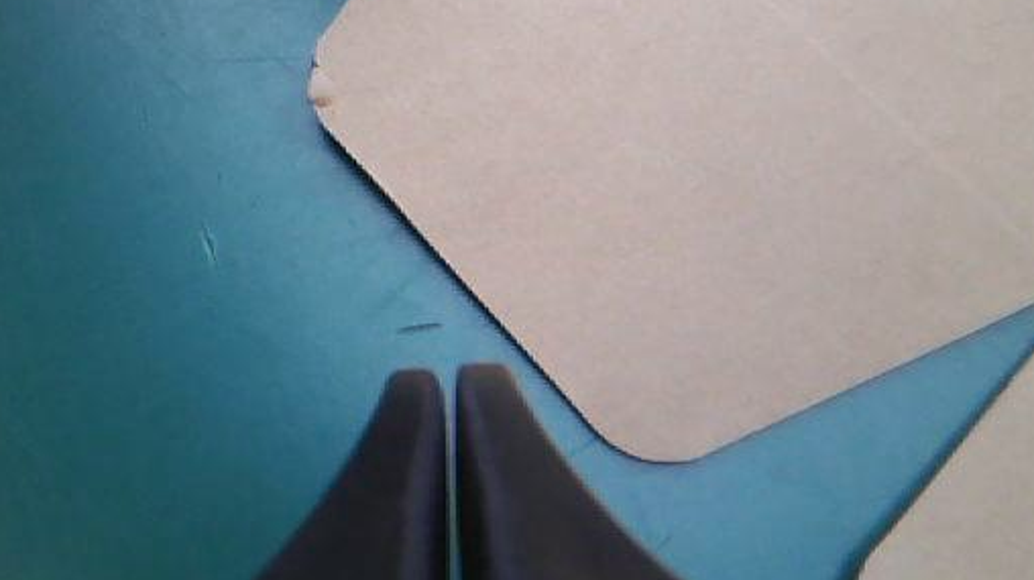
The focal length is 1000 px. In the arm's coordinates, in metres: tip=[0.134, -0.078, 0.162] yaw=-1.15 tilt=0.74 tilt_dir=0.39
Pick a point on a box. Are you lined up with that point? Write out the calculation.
Box: at (709, 106)
Where the gripper would land if lowered vertically: (436, 500)
Error right in the picture ≈ 0.065 m
Error up in the picture ≈ 0.086 m
Picture right, in the arm's axes = (cos(yaw), sin(yaw)) = (cos(-1.15), sin(-1.15)) = (0.408, -0.913)
Picture up, in the arm's axes = (-sin(yaw), cos(yaw)) = (0.913, 0.408)
Move = error right × picture right + error up × picture up = 0.065 × (0.408, -0.913) + 0.086 × (0.913, 0.408) = (0.105, -0.024) m
Goal = tip + move = (0.134, -0.078) + (0.105, -0.024) = (0.239, -0.102) m
Length of the move = √(0.105² + (-0.024)²) = 0.108 m
Lined up (within 0.02 m)? 0.108 ≥ 0.02, so no
